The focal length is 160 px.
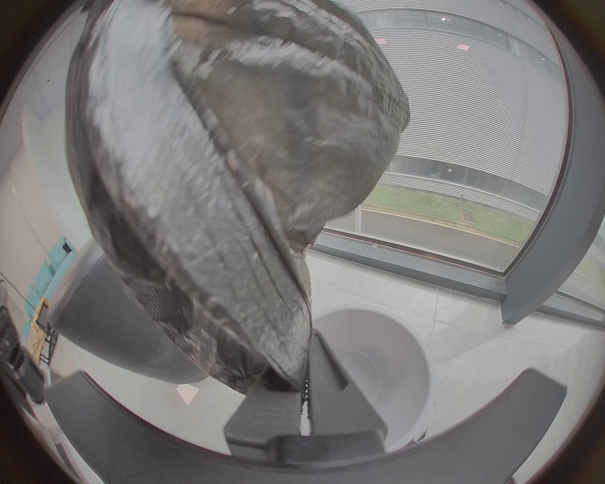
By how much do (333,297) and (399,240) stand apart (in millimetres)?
301

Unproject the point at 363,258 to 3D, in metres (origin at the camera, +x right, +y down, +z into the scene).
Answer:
(0.214, 0.057, 0.536)

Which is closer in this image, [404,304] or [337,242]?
[404,304]

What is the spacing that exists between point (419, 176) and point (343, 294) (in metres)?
0.412

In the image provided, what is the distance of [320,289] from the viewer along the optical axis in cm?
53.0

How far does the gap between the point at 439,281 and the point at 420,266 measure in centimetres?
8.2

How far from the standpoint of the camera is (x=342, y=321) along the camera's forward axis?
0.812 feet

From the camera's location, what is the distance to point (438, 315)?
364 millimetres

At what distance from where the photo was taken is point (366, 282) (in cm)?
50.7

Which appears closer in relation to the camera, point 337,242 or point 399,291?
point 399,291

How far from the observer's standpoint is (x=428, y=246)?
1.518 feet

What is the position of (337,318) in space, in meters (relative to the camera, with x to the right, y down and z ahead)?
(0.059, 0.123, 0.244)

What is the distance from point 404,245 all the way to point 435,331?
11.45 inches

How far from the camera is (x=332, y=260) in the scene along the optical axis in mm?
601

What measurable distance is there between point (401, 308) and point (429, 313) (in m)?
0.090

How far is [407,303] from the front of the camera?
421mm

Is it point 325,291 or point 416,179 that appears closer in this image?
point 416,179

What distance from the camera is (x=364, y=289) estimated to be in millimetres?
492

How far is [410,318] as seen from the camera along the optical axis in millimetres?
389

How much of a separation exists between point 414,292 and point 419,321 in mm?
94

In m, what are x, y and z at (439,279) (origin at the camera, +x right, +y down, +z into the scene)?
(0.433, 0.119, 0.408)
